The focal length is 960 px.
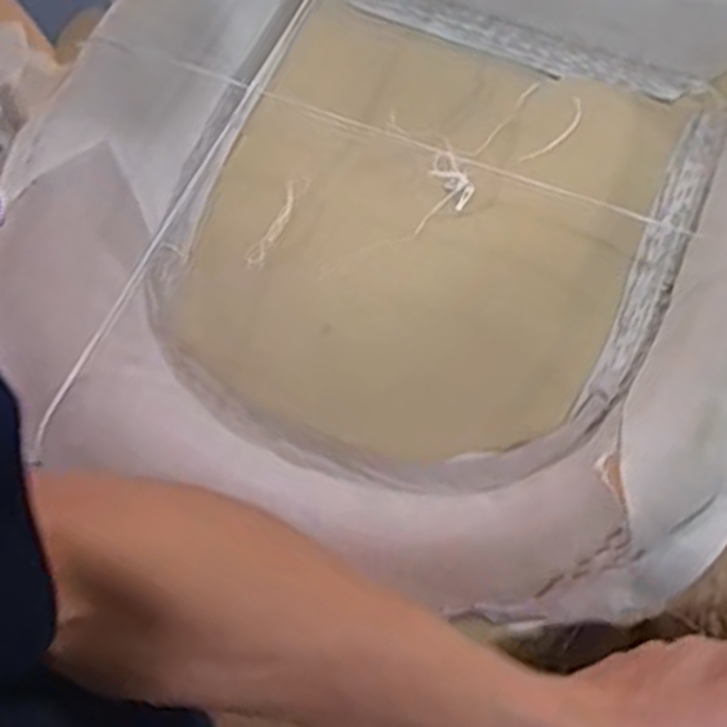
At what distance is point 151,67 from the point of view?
727 mm

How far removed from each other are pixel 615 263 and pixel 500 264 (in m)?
0.09

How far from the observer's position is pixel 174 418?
666mm

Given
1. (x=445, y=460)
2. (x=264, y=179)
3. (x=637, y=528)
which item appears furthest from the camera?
(x=264, y=179)

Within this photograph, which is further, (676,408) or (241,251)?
(241,251)

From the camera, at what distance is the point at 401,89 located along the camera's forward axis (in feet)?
2.50

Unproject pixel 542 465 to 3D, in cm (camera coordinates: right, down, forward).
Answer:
(12.0, 6.5, 64.6)

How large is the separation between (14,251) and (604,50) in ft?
1.59

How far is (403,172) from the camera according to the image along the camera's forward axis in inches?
29.15

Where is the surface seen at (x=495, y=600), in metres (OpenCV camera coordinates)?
(0.077, 0.133, 0.569)

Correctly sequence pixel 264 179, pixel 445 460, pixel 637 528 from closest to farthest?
pixel 637 528
pixel 445 460
pixel 264 179

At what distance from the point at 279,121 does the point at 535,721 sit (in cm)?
50.6

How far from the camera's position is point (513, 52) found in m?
0.77

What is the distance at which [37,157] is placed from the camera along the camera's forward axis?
70.4 centimetres

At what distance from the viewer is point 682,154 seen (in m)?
0.73

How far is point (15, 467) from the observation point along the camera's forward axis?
0.30 metres

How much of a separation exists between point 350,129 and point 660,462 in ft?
1.18

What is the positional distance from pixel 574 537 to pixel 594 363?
152mm

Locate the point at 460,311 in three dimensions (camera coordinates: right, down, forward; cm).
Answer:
(7.2, -4.0, 70.5)

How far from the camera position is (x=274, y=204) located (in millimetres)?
736

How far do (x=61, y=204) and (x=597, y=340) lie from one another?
39.5 centimetres

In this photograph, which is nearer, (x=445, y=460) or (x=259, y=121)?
(x=445, y=460)

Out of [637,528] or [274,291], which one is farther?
[274,291]
